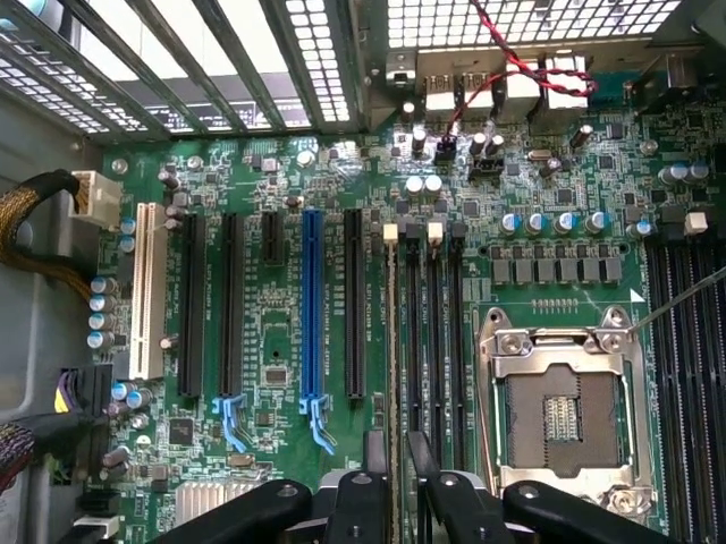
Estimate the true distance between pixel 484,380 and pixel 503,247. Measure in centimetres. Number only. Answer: 6.5
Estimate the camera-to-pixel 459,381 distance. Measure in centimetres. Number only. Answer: 21.2
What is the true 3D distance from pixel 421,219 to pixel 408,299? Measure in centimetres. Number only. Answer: 4.1
